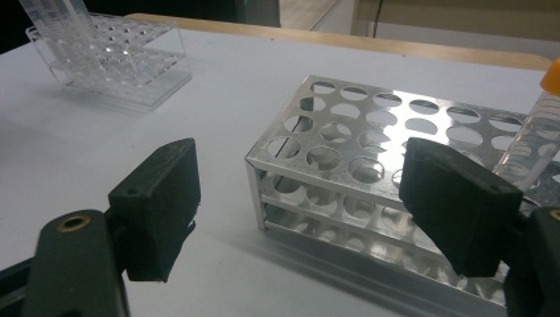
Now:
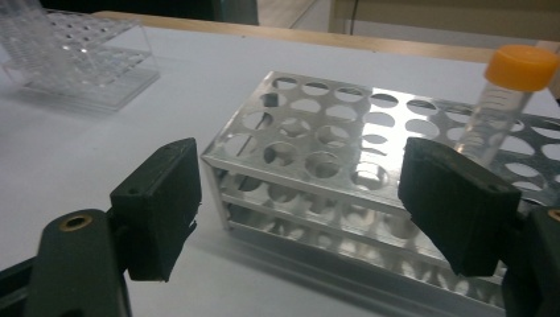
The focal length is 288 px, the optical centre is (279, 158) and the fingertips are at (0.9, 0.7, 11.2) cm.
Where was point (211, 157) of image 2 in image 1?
[254, 159]
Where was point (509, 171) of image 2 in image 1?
[556, 182]
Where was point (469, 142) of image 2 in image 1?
[516, 152]
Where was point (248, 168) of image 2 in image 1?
[284, 168]
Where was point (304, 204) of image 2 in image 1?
[342, 206]
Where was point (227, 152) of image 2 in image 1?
[271, 154]
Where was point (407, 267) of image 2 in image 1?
[442, 273]
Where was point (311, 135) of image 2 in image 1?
[352, 140]
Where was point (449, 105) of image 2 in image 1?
[492, 112]
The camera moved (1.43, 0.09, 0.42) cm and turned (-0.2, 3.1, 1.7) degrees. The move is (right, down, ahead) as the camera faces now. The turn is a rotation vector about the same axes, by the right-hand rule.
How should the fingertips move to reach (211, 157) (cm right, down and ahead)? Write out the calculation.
Same point in image 1: (254, 159)
Lens distortion: small
With the camera's turn undone = (254, 159) rotated by (0.2, -3.1, -1.7) degrees = (238, 159)
Parallax in x = 238 - 211 = 27 px
Pixels from centre = 238 - 279 = -41 px
Depth = (focal length * move right - pixels from centre * move ahead) / parallax = (288 * 1.43 - (-41) * 0.42) / 27 = (411.84 - (-17.22)) / 27 = 429.06 / 27 = 15.9 cm
Right of the camera = (x - centre x) * depth / focal length = (211 - 279) * 15.9 / 288 = -3.8 cm
Down from the camera = (y - centre y) * depth / focal length = (157 - 158) * 15.9 / 288 = -0.1 cm
From the fingertips = (right, down, depth) - fingertips = (-3.8, -0.1, 15.9) - (0.9, 0.7, 11.2) = (-4.7, -0.8, 4.7) cm
Is that point where the fingertips would close? no
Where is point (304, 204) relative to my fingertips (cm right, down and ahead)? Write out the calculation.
Same point in image 1: (342, 206)
Lens distortion: small
With the camera's turn undone = (342, 206) rotated by (0.2, -3.1, -1.7) degrees = (327, 203)
Parallax in x = 327 - 304 = 23 px
Pixels from centre = 327 - 279 = 48 px
Depth = (focal length * move right - pixels from centre * move ahead) / parallax = (288 * 1.43 - 48 * 0.42) / 23 = (411.84 - 20.16) / 23 = 391.68 / 23 = 17.0 cm
Right of the camera = (x - centre x) * depth / focal length = (304 - 279) * 17.0 / 288 = 1.5 cm
Down from the camera = (y - centre y) * depth / focal length = (204 - 158) * 17.0 / 288 = 2.7 cm
From the fingertips = (right, down, depth) - fingertips = (1.5, 2.7, 17.0) - (0.9, 0.7, 11.2) = (0.6, 2.0, 5.8) cm
Is that point where the fingertips would close? no
